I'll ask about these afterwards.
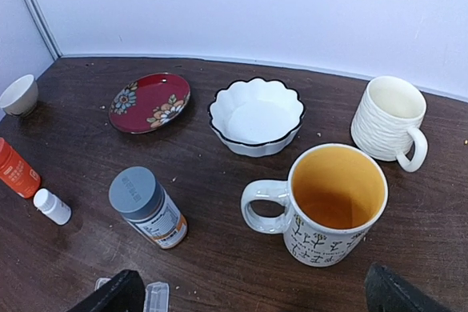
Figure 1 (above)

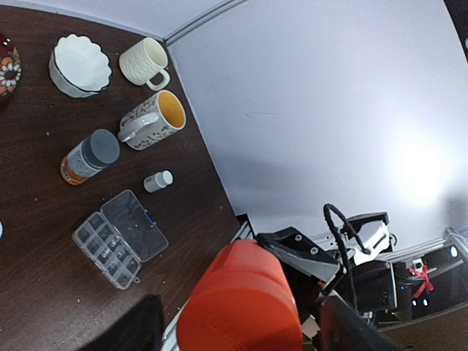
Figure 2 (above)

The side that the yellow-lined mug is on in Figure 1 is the right.
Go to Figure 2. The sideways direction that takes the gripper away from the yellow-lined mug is right.
